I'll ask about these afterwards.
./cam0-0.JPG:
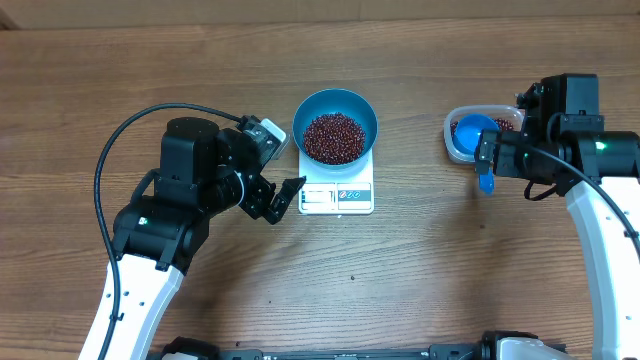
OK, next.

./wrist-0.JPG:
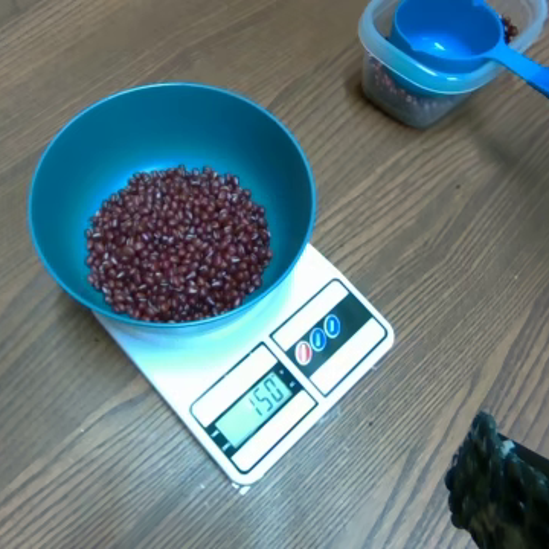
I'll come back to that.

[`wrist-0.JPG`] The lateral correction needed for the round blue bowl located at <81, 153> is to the left.
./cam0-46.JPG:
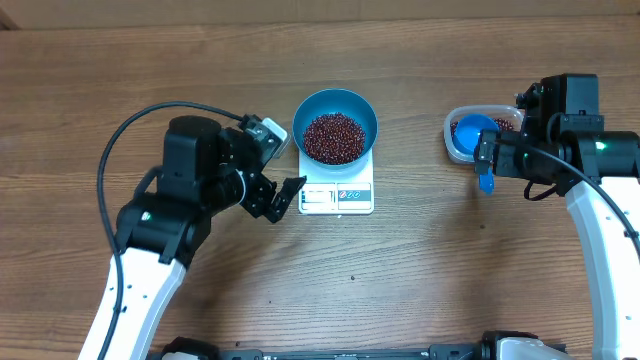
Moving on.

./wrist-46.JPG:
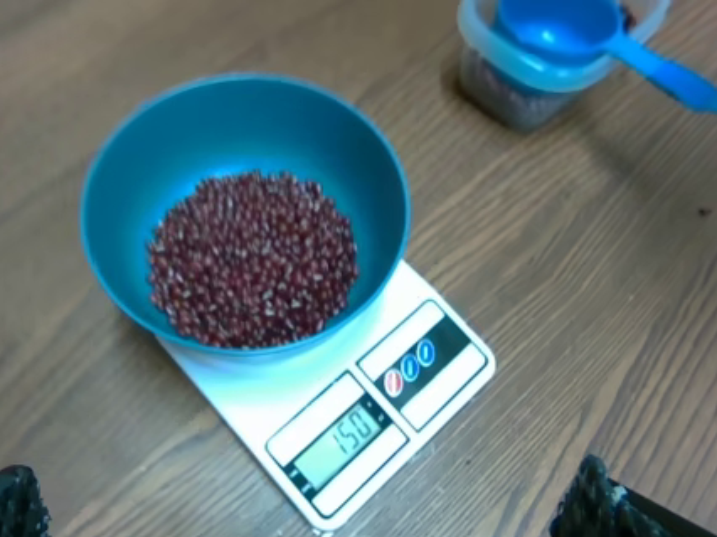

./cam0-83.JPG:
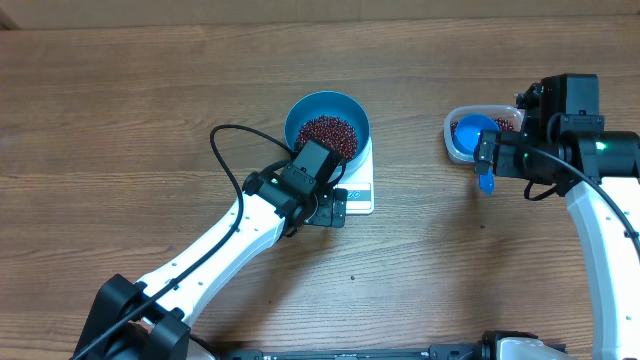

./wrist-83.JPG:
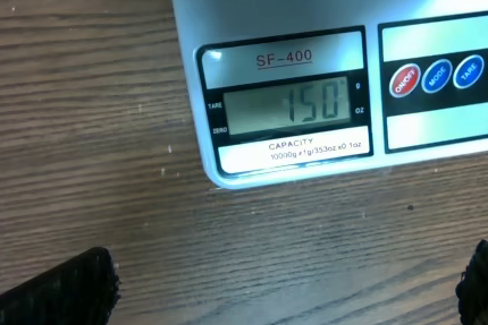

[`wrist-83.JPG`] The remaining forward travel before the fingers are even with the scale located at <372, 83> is 79 millimeters.
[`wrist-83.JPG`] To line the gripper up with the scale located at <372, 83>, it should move 32 millimeters right and 26 millimeters up.
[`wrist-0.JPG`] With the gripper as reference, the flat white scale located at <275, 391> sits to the right.
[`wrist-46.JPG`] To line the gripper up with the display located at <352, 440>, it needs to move 23 millimeters right.
